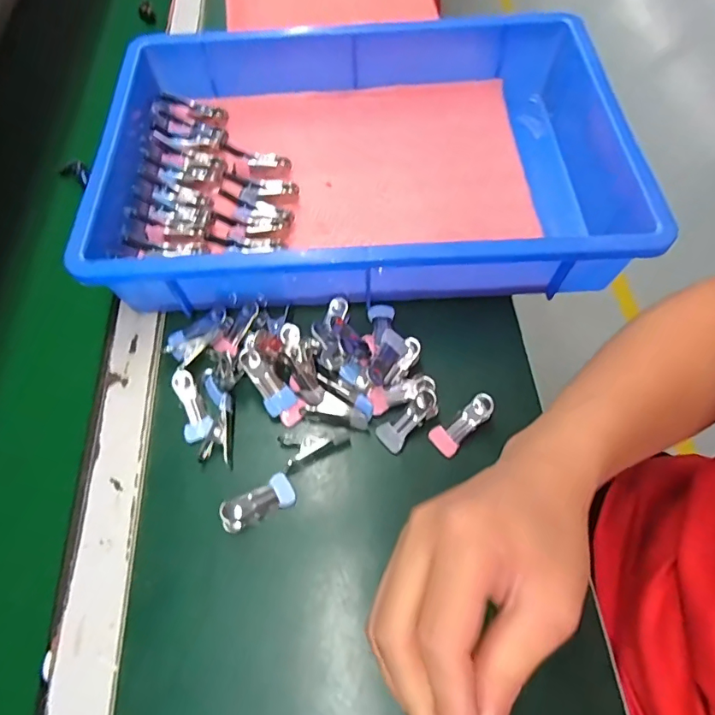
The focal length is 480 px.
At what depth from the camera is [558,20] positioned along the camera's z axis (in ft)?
1.500

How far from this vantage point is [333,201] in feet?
1.478

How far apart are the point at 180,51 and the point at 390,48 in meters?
0.208

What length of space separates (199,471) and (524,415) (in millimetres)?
248

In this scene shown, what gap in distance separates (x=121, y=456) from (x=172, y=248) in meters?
0.173

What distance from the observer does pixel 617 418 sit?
0.269 metres

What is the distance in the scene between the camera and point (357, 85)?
0.501m

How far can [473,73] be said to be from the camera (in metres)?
0.493

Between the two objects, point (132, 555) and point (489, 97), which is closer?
point (132, 555)

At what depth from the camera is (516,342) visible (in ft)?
1.317

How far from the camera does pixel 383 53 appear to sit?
0.478 m

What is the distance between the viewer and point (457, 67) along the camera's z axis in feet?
1.605

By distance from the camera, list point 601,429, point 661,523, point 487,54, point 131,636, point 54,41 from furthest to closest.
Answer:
point 54,41 > point 487,54 > point 661,523 > point 131,636 > point 601,429

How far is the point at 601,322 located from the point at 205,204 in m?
0.723

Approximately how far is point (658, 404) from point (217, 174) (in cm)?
40.0

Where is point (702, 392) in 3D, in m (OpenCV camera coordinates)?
(0.206, 0.020, 0.294)

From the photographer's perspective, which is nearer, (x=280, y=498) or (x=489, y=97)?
(x=280, y=498)

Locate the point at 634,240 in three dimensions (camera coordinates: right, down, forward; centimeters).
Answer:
(19.3, -8.2, 34.1)

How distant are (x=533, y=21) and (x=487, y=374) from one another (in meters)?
0.348

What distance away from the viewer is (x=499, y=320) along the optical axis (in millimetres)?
407

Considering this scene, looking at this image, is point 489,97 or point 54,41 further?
point 54,41

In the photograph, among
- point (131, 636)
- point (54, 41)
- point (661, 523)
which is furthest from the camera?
point (54, 41)

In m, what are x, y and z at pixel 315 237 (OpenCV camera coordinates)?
(-0.038, -0.109, 0.431)
